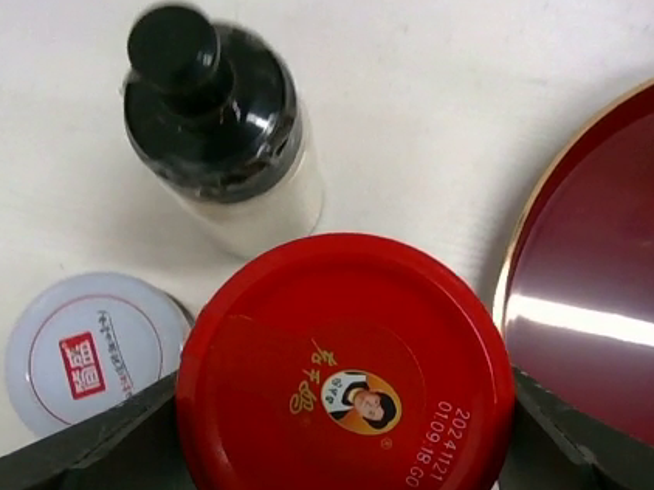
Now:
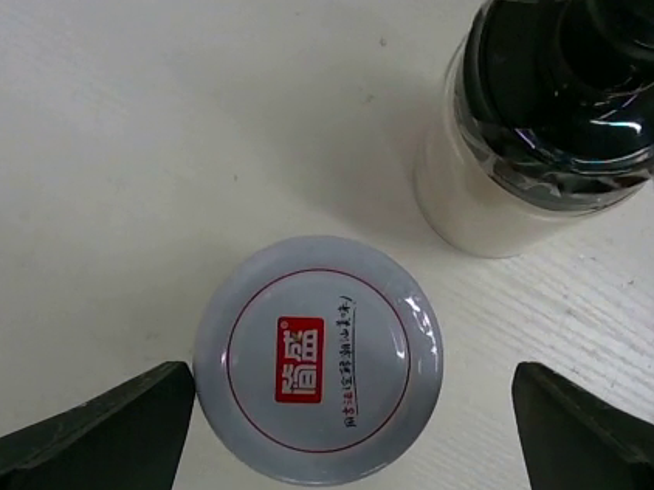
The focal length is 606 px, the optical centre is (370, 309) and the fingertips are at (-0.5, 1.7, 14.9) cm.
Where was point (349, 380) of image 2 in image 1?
[121, 367]
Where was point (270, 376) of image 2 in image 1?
[65, 382]
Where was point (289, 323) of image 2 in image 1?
[66, 343]
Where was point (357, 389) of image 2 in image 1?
[128, 371]
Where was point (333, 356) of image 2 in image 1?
[105, 355]
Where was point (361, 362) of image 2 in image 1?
[126, 351]
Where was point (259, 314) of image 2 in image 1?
[44, 343]
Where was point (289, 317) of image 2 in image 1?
[65, 338]
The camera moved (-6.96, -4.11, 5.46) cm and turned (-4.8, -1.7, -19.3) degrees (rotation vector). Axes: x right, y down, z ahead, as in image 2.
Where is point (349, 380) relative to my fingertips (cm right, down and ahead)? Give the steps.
Same point in image 1: (121, 367)
Lens distortion: small
With the camera's turn undone = (121, 367) rotated by (4.8, 1.7, 19.3) degrees = (144, 235)
Disparity in x = 144 - 349 = -205 px
Pixels from centre = 144 - 370 = -226 px
Depth = (focal length * move right - pixels from centre * move ahead) / disparity = (606 * (-6.96) - (-226) * 5.46) / (-205) = (-4217.76 - (-1233.96)) / (-205) = -2983.8 / (-205) = 14.6 cm
Right of the camera = (x - centre x) * depth / focal length = (349 - 370) * 14.6 / 606 = -0.5 cm
Down from the camera = (y - centre y) * depth / focal length = (380 - 309) * 14.6 / 606 = 1.7 cm
Offset = (right, down, depth) - fingertips = (-0.5, 1.7, 14.6) - (-0.5, 1.7, 14.9) = (0.0, 0.0, -0.3) cm
Between the fingers? yes
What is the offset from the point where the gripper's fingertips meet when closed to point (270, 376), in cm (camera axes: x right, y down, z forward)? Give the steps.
Same point in image 1: (65, 382)
Lens distortion: small
With the camera's turn undone = (65, 382) rotated by (4.8, 1.7, 19.3) degrees = (88, 231)
Disparity in x = 88 - 270 = -182 px
Pixels from centre = 88 - 370 = -282 px
Depth = (focal length * move right - pixels from centre * move ahead) / disparity = (606 * (-6.96) - (-282) * 5.46) / (-182) = (-4217.76 - (-1539.72)) / (-182) = -2678.04 / (-182) = 14.7 cm
Right of the camera = (x - centre x) * depth / focal length = (270 - 370) * 14.7 / 606 = -2.4 cm
Down from the camera = (y - centre y) * depth / focal length = (376 - 309) * 14.7 / 606 = 1.6 cm
Offset = (right, down, depth) - fingertips = (-2.4, 1.6, 14.7) - (-0.5, 1.7, 14.9) = (-1.9, -0.1, -0.2) cm
Between the fingers? yes
